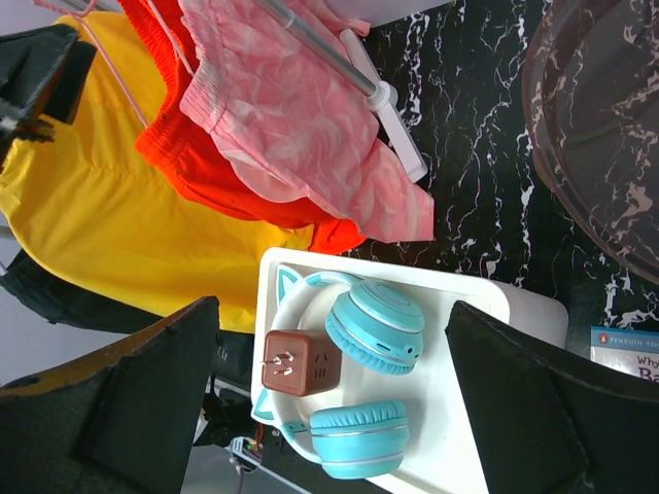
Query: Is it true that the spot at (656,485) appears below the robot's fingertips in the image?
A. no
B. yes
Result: B. yes
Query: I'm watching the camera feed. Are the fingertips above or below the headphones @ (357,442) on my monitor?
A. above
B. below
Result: A. above
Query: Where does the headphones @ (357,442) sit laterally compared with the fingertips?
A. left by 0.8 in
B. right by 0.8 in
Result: B. right by 0.8 in
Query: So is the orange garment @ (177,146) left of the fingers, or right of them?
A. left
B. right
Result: A. left
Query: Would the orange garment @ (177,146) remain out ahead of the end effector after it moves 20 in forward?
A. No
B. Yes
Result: A. No
